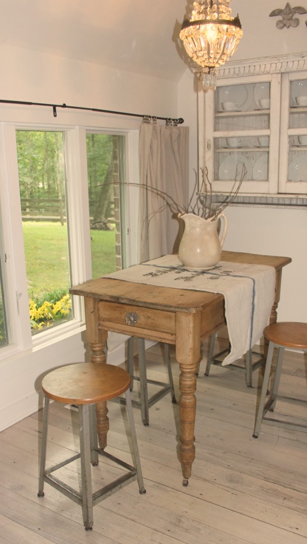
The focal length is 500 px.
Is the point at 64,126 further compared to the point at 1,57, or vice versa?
the point at 64,126

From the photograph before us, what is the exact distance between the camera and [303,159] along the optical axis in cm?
361

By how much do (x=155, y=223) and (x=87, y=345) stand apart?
1062 millimetres

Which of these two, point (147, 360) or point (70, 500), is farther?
point (147, 360)

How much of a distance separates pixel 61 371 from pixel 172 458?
0.82 meters

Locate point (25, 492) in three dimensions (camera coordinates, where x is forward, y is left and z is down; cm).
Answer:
(236, 60, 104)

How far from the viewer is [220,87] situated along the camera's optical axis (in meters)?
3.84

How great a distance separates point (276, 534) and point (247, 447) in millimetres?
634

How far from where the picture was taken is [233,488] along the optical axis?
2379 mm

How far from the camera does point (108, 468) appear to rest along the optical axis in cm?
253

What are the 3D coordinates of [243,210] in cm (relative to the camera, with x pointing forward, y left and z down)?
(410, -74, -51)

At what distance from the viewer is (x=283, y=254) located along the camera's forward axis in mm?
3992

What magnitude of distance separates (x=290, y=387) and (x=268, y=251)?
117 cm

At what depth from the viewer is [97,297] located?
2373 millimetres

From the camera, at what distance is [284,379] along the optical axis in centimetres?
349

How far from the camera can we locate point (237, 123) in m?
3.81

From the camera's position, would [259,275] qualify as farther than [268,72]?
No

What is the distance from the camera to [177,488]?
2379 millimetres

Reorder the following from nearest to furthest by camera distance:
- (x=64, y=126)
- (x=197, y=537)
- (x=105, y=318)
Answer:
(x=197, y=537), (x=105, y=318), (x=64, y=126)

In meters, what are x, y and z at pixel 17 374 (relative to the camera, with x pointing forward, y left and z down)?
(2.96, 0.80, 0.60)

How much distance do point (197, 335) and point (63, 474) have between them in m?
1.00

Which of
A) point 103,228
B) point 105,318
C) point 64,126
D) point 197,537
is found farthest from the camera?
point 103,228

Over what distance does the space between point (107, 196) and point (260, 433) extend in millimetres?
1968
